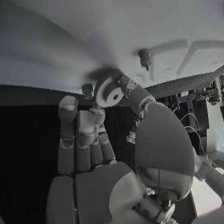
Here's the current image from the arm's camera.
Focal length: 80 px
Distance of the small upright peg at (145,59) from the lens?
8.3 centimetres.
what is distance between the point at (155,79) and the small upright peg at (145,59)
10.7 centimetres.
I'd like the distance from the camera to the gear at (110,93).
13.8 centimetres.
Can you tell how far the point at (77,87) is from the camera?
14.7 centimetres.
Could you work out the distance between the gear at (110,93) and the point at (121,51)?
6.2 centimetres.
